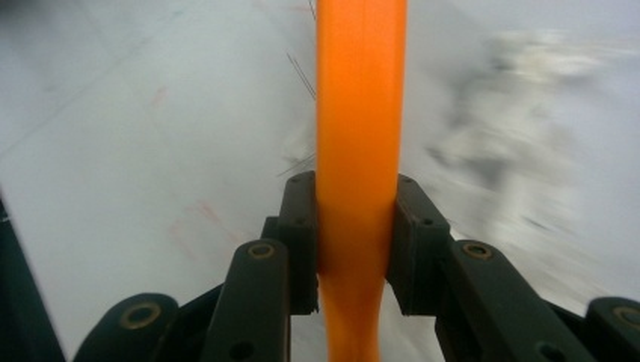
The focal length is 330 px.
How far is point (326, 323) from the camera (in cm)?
10.0
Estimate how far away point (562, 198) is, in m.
0.14
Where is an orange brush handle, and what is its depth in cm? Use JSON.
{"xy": [361, 24], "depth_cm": 7.6}
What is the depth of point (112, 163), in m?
0.19
